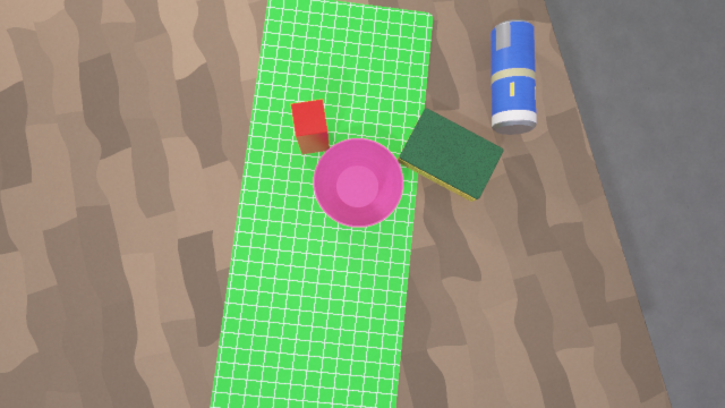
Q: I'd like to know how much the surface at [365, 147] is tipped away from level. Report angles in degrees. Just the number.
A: 53
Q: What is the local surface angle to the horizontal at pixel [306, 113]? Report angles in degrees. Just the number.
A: 0
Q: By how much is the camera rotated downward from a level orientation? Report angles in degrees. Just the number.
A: 83
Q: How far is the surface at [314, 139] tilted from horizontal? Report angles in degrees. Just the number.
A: 90
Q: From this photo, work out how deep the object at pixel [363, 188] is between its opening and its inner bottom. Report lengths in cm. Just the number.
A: 3
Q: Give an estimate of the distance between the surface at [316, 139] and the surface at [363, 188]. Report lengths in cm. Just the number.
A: 9
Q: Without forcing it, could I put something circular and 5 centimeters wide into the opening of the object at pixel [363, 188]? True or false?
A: true
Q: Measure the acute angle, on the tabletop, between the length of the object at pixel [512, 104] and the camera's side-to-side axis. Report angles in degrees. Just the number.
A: 89
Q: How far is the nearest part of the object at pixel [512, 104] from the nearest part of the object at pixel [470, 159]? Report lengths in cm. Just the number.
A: 2
